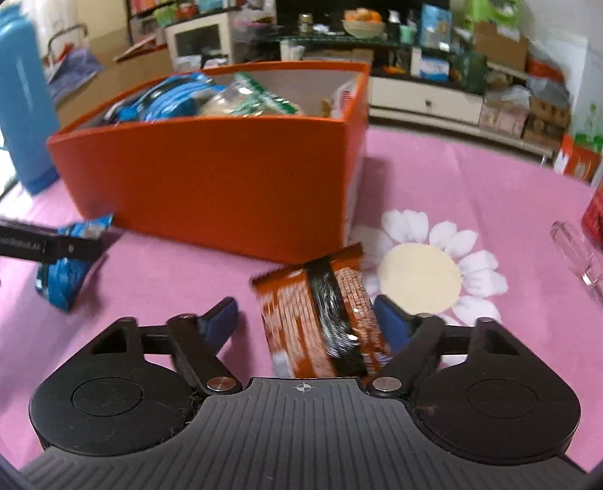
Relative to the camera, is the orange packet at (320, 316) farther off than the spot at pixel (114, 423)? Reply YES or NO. YES
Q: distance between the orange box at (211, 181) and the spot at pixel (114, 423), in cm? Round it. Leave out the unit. 13
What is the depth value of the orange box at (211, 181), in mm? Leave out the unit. 148
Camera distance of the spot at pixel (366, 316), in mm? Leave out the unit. 129
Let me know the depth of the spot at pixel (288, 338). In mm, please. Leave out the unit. 129
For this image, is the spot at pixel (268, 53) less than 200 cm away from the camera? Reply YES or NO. YES
